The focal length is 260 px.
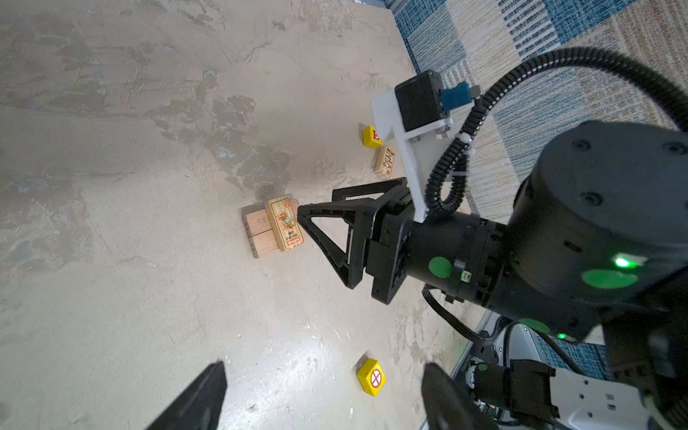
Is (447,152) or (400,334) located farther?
(400,334)

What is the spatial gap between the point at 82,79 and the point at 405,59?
0.62 metres

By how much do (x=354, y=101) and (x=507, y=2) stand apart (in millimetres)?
384

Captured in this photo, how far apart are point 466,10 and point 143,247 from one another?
2.444 ft

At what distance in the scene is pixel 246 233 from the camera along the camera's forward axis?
30.3 centimetres

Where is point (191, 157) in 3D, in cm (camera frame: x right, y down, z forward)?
(-17.5, -6.1, 27.9)

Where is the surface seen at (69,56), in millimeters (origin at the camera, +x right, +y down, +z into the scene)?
(-270, -146, 225)

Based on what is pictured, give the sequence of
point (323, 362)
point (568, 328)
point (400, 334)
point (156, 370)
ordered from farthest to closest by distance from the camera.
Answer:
point (400, 334)
point (323, 362)
point (156, 370)
point (568, 328)

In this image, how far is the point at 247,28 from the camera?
1.182 feet

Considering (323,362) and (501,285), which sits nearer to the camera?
(501,285)

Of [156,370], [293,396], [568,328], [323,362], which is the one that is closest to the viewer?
[568,328]

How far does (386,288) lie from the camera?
0.617 ft

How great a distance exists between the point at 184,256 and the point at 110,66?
20.2 centimetres

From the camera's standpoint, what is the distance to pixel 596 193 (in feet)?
0.36

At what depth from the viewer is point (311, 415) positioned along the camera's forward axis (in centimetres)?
31.3

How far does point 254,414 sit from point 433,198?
0.28 m

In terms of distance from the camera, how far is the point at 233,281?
284mm

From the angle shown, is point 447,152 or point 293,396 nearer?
point 447,152

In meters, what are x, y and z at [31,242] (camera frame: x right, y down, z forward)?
(-0.257, 0.021, 0.190)

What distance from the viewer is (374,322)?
1.320 ft

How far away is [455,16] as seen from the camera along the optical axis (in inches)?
23.71

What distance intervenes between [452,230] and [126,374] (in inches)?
11.54

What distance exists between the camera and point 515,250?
14.4 centimetres
